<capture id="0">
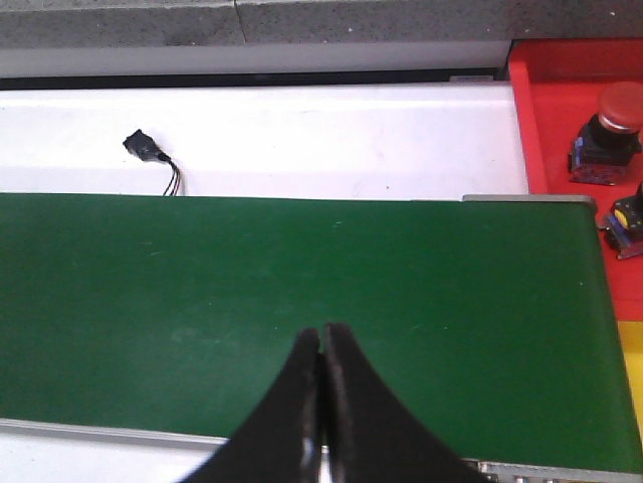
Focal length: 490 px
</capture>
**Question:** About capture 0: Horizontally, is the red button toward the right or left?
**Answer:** Right.

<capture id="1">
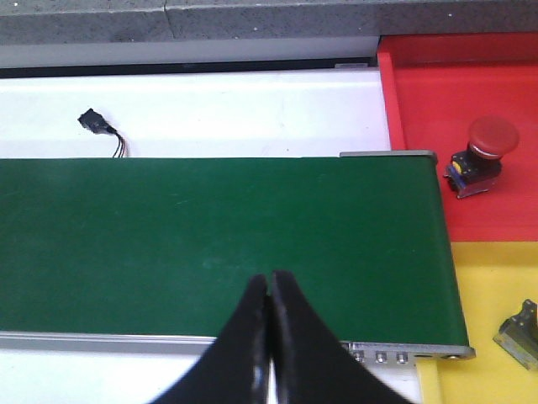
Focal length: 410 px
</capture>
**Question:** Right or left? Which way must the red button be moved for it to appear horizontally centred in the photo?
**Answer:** Left.

